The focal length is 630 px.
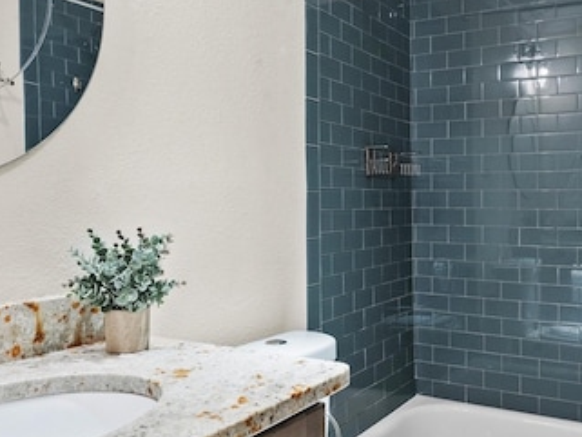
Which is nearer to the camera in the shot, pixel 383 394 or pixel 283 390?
pixel 283 390

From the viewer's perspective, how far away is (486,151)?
2705 mm

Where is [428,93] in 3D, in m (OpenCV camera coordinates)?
(0.65, -0.59, 2.87)

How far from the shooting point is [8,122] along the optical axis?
1289 millimetres

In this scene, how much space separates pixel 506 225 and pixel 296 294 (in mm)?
1072

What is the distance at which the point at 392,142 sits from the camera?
2.74 m

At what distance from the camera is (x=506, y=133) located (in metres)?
2.65

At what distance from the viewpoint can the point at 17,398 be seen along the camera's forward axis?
1104 mm

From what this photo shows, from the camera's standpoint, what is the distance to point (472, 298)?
2.76 metres

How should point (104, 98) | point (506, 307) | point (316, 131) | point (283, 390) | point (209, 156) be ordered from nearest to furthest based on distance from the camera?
point (283, 390) < point (104, 98) < point (209, 156) < point (316, 131) < point (506, 307)

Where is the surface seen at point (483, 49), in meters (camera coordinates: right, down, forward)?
(0.86, -0.75, 2.71)

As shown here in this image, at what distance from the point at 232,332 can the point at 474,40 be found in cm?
173

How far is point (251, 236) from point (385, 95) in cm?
108

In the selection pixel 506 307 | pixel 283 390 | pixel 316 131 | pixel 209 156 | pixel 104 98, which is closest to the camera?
pixel 283 390

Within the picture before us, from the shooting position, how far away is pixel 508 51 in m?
2.64

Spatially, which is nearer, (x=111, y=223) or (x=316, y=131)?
(x=111, y=223)

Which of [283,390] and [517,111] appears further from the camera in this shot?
[517,111]

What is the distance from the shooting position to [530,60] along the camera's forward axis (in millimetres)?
2590

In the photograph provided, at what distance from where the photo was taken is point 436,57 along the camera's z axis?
9.35 feet

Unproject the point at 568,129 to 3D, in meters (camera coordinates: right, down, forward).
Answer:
(1.16, -0.37, 2.50)

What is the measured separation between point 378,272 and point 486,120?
0.84 metres

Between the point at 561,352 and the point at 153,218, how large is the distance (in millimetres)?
1832

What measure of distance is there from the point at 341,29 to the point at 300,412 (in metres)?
1.74
